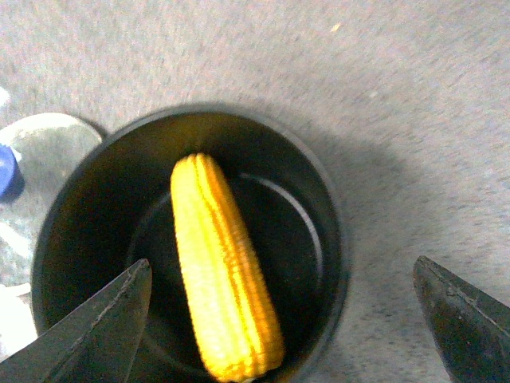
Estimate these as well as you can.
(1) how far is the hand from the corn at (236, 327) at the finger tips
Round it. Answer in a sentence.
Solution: The gap between the jaw tips and the corn is about 9 centimeters.
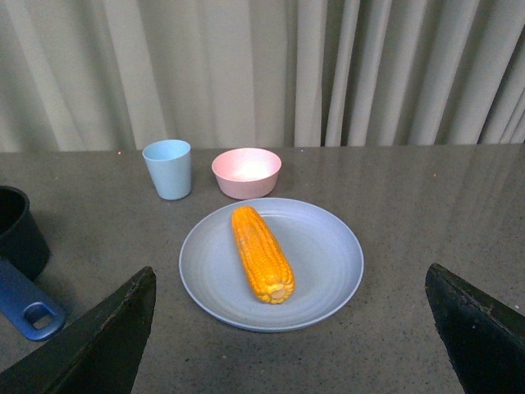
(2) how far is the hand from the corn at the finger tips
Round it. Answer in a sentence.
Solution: The gap between the jaw tips and the corn is about 26 centimeters.
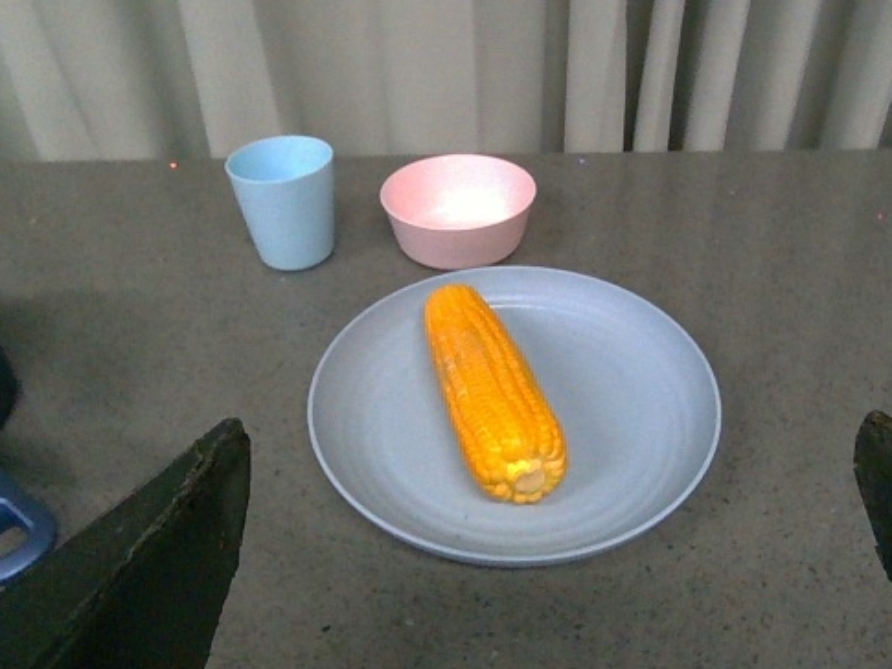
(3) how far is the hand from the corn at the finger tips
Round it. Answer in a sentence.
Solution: The gap between the jaw tips and the corn is about 26 centimeters.
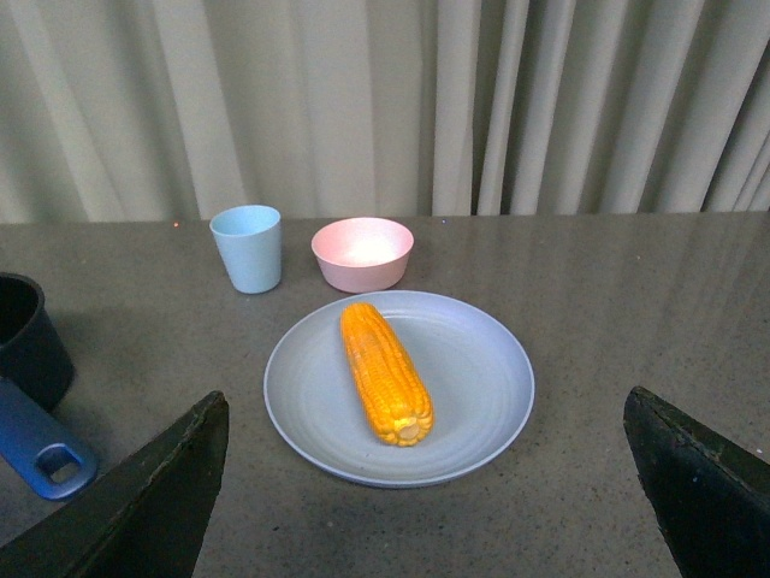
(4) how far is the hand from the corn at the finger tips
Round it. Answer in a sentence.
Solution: The gap between the jaw tips and the corn is about 26 centimeters.
